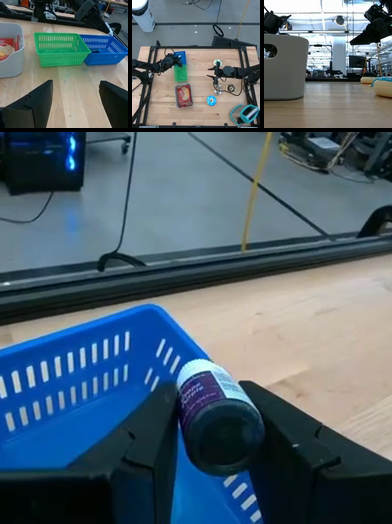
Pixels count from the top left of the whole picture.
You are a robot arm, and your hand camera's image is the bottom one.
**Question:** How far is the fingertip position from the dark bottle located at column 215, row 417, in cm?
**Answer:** 3.0 centimetres

